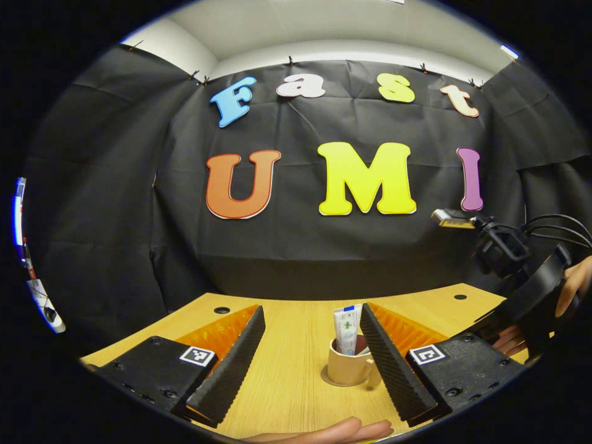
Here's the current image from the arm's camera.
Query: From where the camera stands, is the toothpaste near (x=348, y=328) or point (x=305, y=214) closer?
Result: toothpaste near (x=348, y=328)
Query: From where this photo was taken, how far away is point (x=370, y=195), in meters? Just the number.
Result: 0.63
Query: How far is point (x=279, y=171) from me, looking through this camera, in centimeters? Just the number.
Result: 67
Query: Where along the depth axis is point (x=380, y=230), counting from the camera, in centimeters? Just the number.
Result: 63
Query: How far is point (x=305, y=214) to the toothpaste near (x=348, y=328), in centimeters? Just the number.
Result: 46
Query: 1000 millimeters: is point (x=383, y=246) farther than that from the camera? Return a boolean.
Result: false
